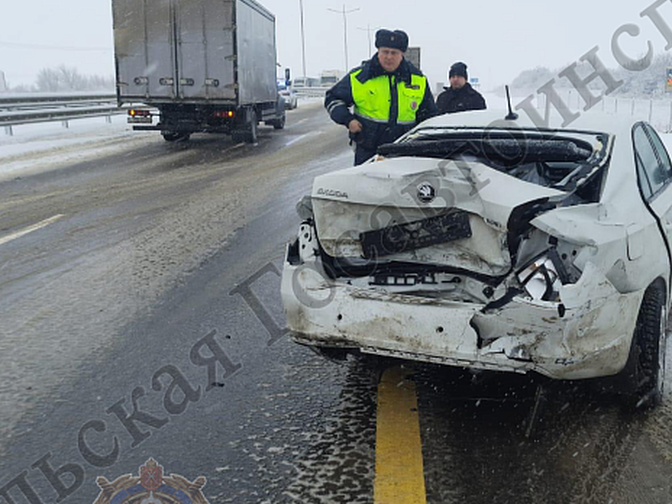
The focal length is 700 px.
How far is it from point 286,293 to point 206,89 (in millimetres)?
13770

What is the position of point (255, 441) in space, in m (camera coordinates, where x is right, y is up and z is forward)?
(-0.33, -0.79, 3.04)

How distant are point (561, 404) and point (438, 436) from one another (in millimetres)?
703

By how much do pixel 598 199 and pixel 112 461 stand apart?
234 centimetres

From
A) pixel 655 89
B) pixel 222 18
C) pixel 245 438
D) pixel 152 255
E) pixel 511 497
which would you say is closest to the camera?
pixel 511 497

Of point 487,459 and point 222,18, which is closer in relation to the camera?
point 487,459

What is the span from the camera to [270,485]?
2.69m

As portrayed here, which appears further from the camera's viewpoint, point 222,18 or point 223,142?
point 223,142

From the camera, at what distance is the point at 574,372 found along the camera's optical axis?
282 cm

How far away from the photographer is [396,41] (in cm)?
539

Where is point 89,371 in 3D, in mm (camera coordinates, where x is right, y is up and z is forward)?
(-1285, -622, 3855)

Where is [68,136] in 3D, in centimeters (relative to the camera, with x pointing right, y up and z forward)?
(-730, 318, 1997)

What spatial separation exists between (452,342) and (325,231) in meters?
0.81

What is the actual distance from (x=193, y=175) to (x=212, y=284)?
6745mm

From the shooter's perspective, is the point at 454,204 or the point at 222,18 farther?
the point at 222,18

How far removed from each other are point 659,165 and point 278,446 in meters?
2.90

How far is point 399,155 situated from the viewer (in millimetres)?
3933

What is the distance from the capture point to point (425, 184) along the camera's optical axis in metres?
3.04

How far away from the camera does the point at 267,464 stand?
2.85m

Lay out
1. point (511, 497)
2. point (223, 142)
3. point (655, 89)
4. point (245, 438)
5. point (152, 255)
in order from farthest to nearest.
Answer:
point (655, 89) > point (223, 142) > point (152, 255) > point (245, 438) > point (511, 497)

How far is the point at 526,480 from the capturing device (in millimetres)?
2663

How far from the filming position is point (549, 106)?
4.59 m

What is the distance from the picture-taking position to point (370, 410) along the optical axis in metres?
3.33
